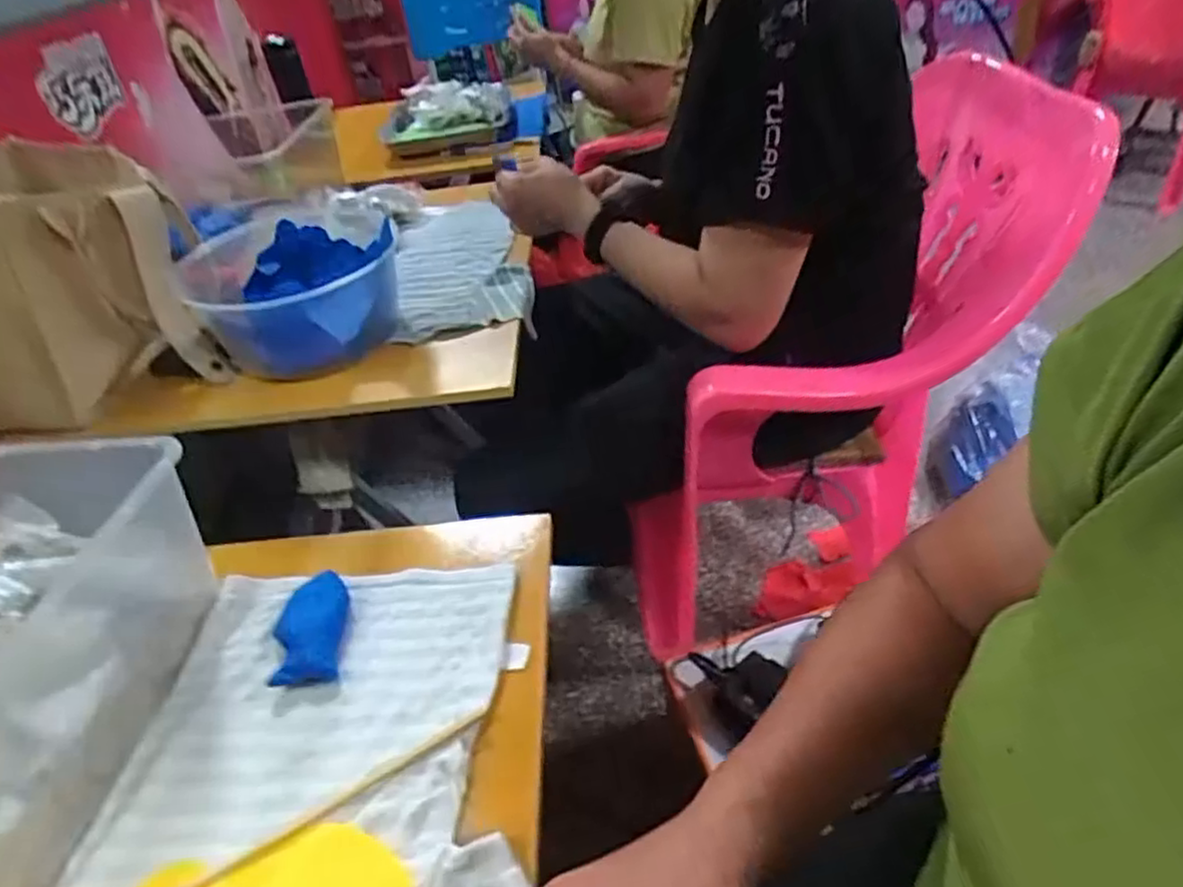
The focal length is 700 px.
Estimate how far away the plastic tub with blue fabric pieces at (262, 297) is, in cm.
77.1
